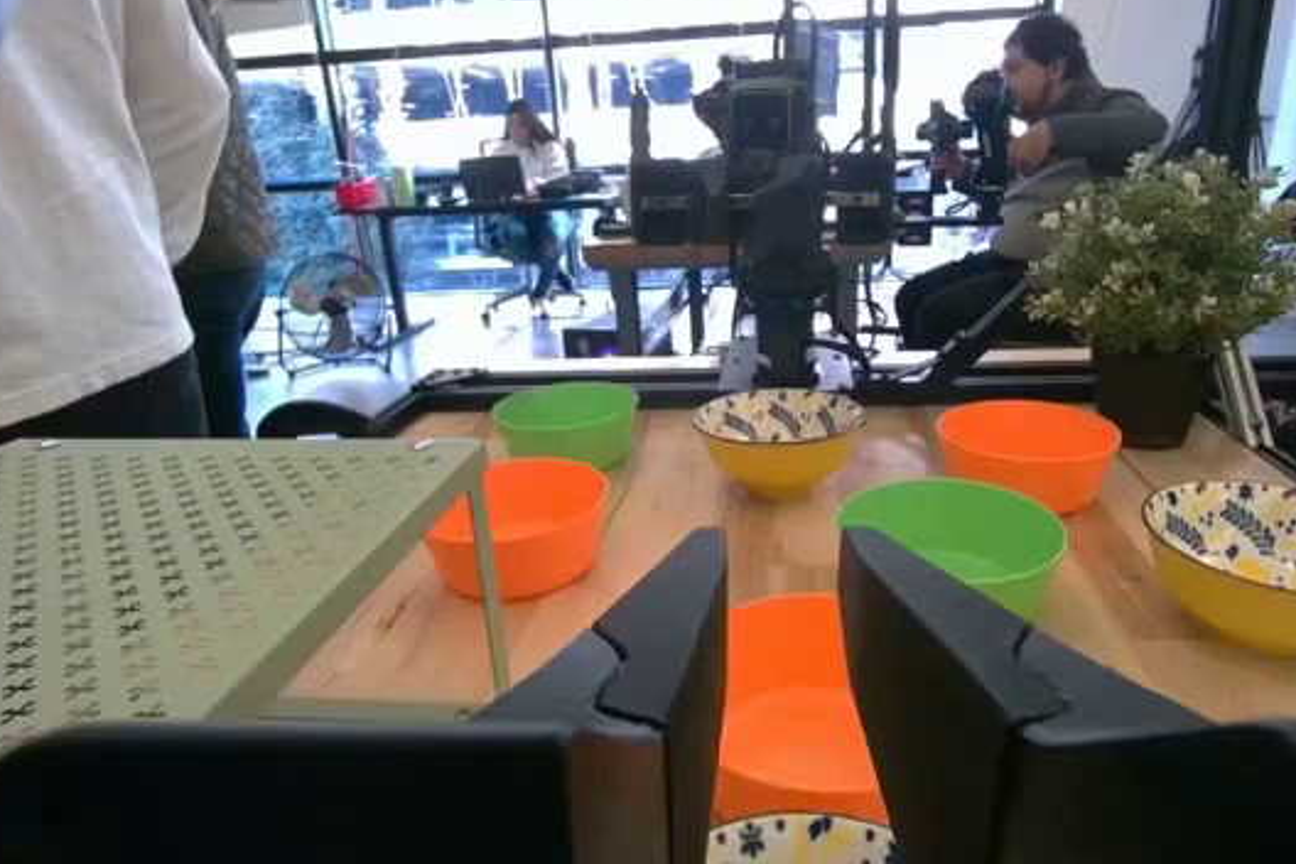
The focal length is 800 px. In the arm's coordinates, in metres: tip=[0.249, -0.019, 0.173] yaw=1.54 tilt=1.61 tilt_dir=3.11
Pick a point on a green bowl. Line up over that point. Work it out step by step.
Green bowl: at (973, 528)
Spot straight below the gripper: below the image
Gap right in the image ~ 0.124 m
Gap up in the image ~ 0.324 m
Image right, in the arm's axes = (cos(yaw), sin(yaw)) = (cos(1.54), sin(1.54)) = (0.031, 1.000)
Image up, in the arm's axes = (-sin(yaw), cos(yaw)) = (-1.000, 0.031)
Move = gap right * image right + gap up * image up = 0.124 * (0.031, 1.000) + 0.324 * (-1.000, 0.031) = (-0.320, 0.134) m
Goal = tip + move = (0.249, -0.019) + (-0.320, 0.134) = (-0.071, 0.115) m
Length of the move = sqrt((-0.320)**2 + 0.134**2) = 0.347 m
Lined up before the move (within 0.02 m)? 0.347 >= 0.02, so no
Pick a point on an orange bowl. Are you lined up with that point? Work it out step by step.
Orange bowl: at (548, 494)
Spot straight below the gripper: below the image
Gap right in the image ~ -0.137 m
Gap up in the image ~ 0.398 m
Image right, in the arm's axes = (cos(yaw), sin(yaw)) = (cos(1.54), sin(1.54)) = (0.031, 1.000)
Image up, in the arm's axes = (-sin(yaw), cos(yaw)) = (-1.000, 0.031)
Move = gap right * image right + gap up * image up = -0.137 * (0.031, 1.000) + 0.398 * (-1.000, 0.031) = (-0.402, -0.125) m
Goal = tip + move = (0.249, -0.019) + (-0.402, -0.125) = (-0.153, -0.144) m
Length of the move = sqrt((-0.402)**2 + (-0.125)**2) = 0.421 m
Lined up (within 0.02 m)? 0.421 >= 0.02, so no
